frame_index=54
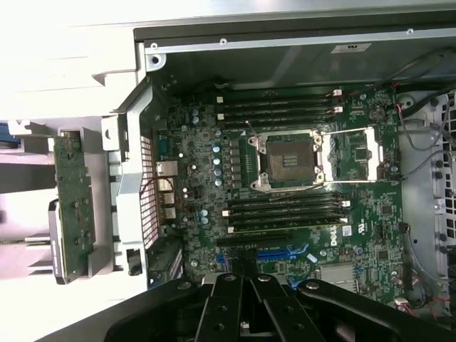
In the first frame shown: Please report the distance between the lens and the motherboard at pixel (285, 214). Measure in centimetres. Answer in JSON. {"estimate_cm": 35.2}
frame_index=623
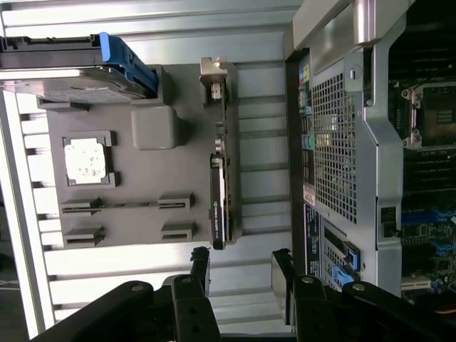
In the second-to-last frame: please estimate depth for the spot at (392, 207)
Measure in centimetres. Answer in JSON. {"estimate_cm": 35.9}
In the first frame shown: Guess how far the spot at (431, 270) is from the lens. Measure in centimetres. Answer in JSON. {"estimate_cm": 37.2}
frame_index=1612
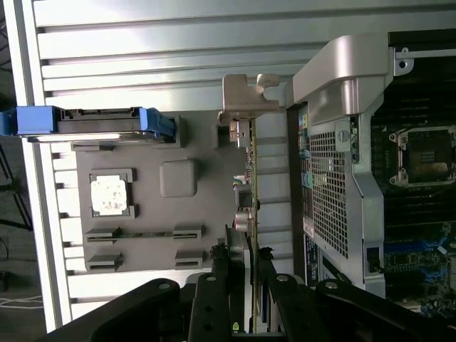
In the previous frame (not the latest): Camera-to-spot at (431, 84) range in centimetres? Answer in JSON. {"estimate_cm": 31.1}
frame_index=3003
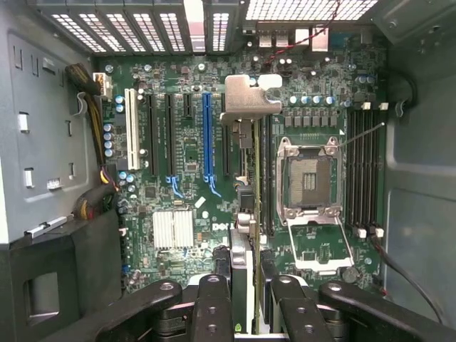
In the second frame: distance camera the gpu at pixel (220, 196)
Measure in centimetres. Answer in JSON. {"estimate_cm": 26.0}
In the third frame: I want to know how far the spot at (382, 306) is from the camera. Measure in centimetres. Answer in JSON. {"estimate_cm": 8.5}
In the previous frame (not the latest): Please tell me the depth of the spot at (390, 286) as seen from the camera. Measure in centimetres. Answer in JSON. {"estimate_cm": 37.2}
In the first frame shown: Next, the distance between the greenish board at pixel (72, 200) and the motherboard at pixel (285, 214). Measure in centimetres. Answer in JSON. {"estimate_cm": 24.8}
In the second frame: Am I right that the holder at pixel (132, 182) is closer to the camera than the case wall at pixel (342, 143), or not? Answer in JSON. {"estimate": false}
